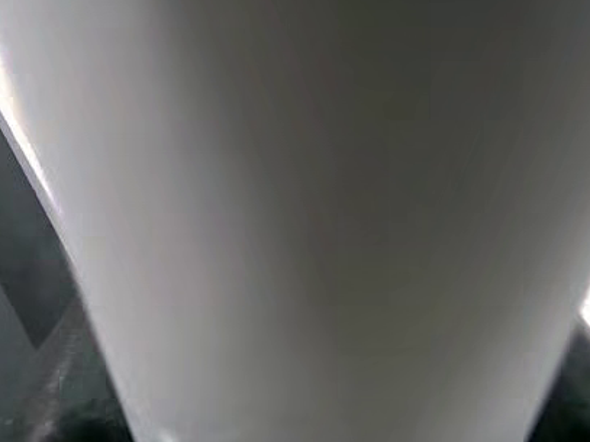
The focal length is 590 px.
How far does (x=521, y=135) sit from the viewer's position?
55 millimetres

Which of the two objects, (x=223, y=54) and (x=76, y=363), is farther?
(x=76, y=363)

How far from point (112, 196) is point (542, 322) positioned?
0.163ft

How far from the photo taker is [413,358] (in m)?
0.07

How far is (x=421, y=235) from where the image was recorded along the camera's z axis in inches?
2.23

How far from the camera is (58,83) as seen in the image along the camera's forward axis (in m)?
0.06

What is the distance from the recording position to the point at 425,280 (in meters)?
0.06

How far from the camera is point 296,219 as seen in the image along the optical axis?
55mm

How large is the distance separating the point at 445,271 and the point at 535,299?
13 mm

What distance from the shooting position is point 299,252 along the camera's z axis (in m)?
0.06

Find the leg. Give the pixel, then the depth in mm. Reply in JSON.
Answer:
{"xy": [287, 161], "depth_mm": 52}

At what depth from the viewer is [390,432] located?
0.07 m

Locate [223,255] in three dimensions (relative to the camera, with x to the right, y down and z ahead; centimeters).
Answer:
(-0.7, 0.3, 5.9)

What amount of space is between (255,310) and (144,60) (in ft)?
0.09

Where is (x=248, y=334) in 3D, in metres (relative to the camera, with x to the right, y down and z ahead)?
(-0.005, 0.012, 0.063)

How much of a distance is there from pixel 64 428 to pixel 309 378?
0.088 ft
